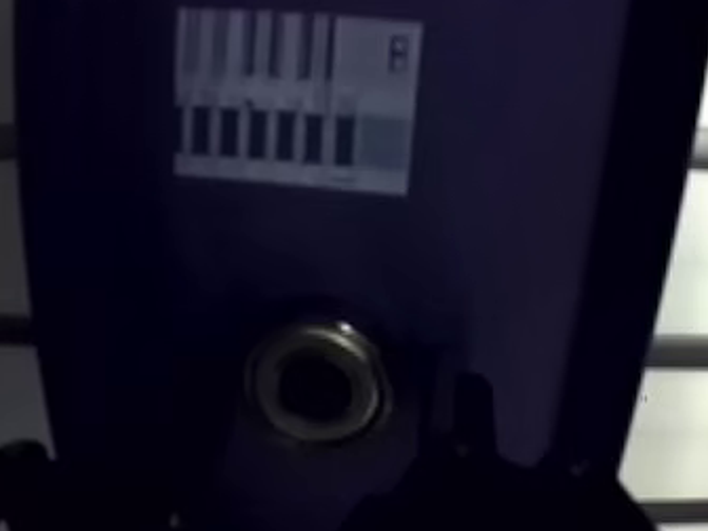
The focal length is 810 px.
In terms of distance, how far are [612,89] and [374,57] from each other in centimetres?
4.8

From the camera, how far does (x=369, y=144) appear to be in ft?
0.537

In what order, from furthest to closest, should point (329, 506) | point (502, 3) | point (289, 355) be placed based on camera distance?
1. point (329, 506)
2. point (289, 355)
3. point (502, 3)

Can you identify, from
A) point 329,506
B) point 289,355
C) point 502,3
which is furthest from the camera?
point 329,506

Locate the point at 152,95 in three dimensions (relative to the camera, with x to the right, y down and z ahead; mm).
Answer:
(-43, -36, 165)

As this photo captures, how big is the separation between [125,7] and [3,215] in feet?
0.208

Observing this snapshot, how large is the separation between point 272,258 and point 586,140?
7.1cm

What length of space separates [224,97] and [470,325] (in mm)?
72

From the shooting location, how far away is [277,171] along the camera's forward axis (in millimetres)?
169

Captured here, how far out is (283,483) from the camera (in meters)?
0.199

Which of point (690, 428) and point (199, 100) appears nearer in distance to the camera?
point (199, 100)

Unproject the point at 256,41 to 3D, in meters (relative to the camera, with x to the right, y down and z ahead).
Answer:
(-0.020, -0.045, 0.159)

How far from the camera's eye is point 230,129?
6.54 inches

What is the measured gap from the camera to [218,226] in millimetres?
175

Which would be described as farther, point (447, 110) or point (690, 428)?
point (690, 428)

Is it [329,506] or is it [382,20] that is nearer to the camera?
[382,20]

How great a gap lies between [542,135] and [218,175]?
2.68 inches

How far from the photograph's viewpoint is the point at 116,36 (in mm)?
161

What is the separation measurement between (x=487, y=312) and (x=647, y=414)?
0.052 metres

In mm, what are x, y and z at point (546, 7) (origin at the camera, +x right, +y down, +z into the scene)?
(36, -51, 149)

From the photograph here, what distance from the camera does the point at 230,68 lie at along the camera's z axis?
0.161 meters

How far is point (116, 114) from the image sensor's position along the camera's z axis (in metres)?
0.167

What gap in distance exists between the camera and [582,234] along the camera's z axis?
0.540 ft
